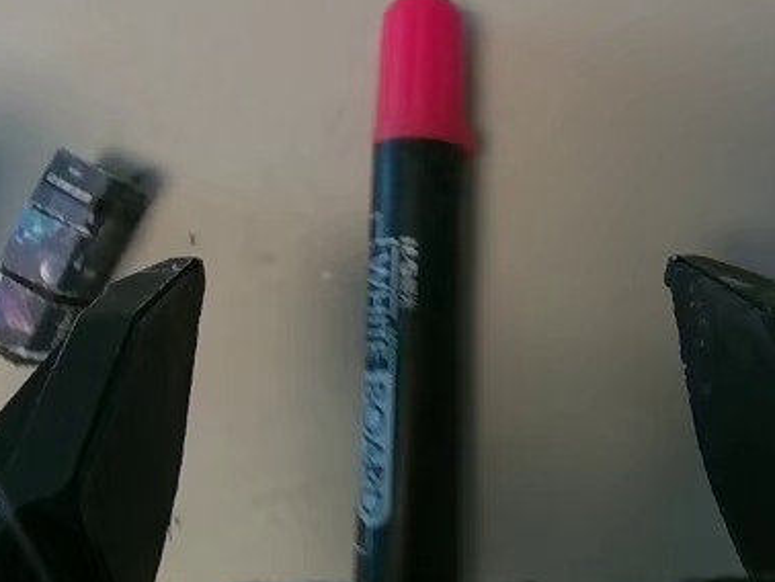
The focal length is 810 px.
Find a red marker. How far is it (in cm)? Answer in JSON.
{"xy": [409, 539], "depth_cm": 13.9}
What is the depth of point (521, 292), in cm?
15.3
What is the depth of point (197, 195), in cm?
17.3
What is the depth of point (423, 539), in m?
0.140
